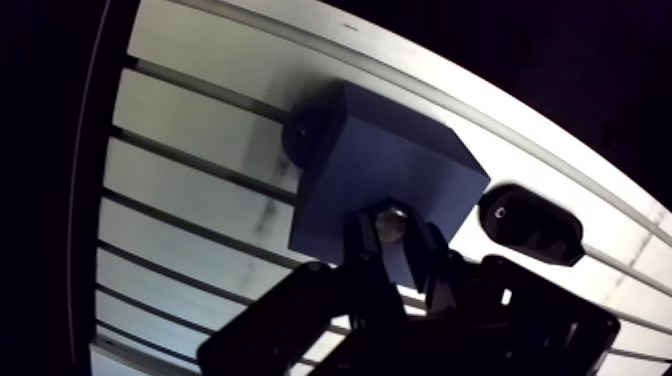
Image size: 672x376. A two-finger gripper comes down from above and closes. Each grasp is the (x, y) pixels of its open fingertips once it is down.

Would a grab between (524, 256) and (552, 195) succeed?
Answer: Yes

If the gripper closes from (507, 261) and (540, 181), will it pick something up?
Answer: Yes

